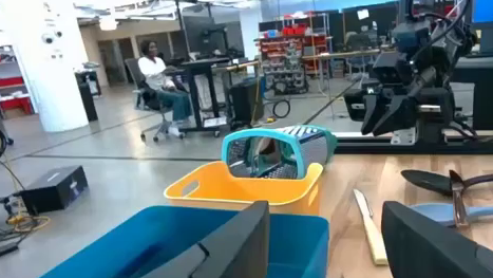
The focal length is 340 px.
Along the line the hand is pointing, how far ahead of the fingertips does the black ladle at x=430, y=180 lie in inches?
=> Approximately 13.1 inches
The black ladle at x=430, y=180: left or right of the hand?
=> Right
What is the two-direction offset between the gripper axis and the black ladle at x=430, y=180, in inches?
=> 6.8 inches right / 5.3 inches down
